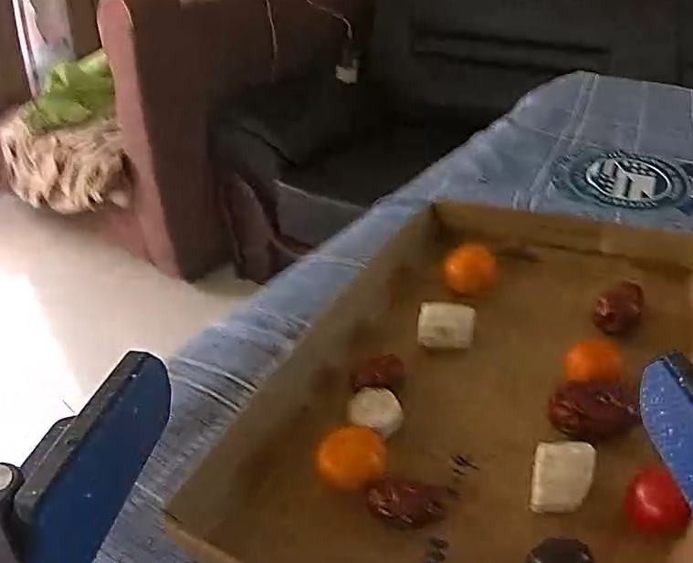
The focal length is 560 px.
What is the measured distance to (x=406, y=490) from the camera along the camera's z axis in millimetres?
232

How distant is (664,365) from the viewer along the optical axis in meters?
0.097

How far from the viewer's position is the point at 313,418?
29.4 centimetres

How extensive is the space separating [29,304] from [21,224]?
0.696m

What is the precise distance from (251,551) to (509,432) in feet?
0.452

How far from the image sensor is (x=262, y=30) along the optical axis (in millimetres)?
1534

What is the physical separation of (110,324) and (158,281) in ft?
0.767

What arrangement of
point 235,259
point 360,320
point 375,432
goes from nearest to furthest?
1. point 375,432
2. point 360,320
3. point 235,259

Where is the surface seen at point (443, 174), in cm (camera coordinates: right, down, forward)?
(9.0, -9.9, 51.3)

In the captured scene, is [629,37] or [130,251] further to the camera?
[130,251]

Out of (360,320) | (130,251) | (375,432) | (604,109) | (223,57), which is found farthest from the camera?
(130,251)

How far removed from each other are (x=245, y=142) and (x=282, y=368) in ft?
4.215

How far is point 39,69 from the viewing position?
9.218 ft

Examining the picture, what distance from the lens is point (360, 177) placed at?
53.77 inches

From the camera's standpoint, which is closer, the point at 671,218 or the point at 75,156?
the point at 671,218

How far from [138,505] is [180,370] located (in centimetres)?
9.9

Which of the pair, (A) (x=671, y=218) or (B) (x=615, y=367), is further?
(A) (x=671, y=218)

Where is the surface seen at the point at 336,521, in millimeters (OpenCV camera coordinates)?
(-7, 110, 240)

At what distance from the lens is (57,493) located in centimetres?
7.1

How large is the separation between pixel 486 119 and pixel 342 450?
4.587 feet

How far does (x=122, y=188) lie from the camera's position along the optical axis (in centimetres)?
165.7

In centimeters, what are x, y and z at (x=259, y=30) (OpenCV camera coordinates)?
(-27.0, -72.8, 152.7)

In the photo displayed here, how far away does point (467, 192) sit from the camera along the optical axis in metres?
0.475
